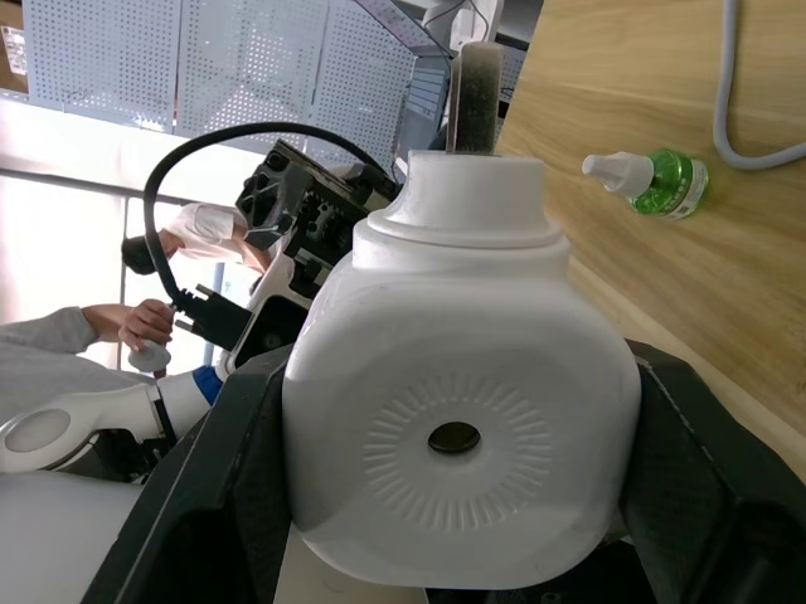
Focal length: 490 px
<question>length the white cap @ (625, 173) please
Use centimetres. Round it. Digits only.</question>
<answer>5</answer>
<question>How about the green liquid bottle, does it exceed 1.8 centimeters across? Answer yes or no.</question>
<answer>Yes</answer>
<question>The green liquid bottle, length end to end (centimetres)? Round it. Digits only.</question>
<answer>9</answer>
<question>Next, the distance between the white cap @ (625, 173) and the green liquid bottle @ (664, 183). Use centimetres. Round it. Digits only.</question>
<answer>3</answer>
